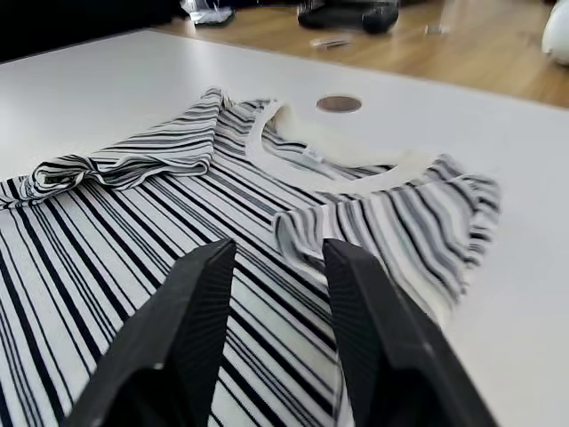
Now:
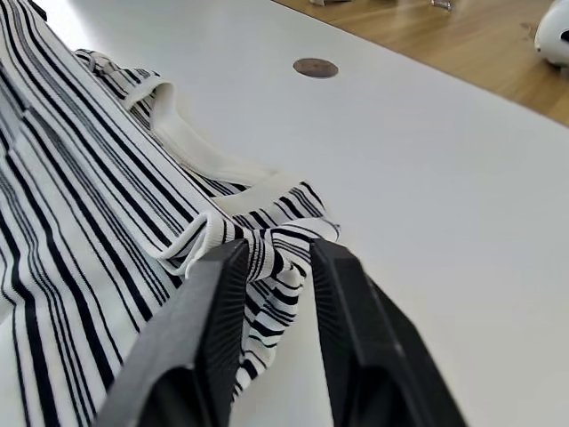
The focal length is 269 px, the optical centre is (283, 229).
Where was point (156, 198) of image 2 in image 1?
hidden
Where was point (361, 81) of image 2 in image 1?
[387, 108]
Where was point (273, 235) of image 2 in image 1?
hidden
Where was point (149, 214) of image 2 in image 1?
hidden
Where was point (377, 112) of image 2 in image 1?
[415, 133]
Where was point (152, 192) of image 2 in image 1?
hidden
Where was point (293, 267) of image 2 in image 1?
hidden
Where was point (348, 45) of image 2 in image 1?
[361, 79]
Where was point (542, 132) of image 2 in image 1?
out of view
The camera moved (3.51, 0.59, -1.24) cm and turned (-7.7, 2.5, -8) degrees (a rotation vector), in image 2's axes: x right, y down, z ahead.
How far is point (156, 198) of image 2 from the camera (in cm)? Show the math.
Match in image 1: hidden, so can't triangulate
Depth by eye ≈ 14.8 cm
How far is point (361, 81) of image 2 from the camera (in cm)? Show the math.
Match in image 1: (387, 108)
Lens distortion: small
Corrected for the turn = (387, 108) rotated by (7.7, -2.5, 8) degrees = (400, 80)
Shift in x = 400 - 361 = 39 px
Pixels from centre = 400 - 283 = 117 px
Depth = (focal length * move right - pixels from centre * move ahead) / shift = (269 * 3.51 - 117 * (-1.24)) / 39 = (944.19 - (-145.08)) / 39 = 1089.27 / 39 = 27.9 cm
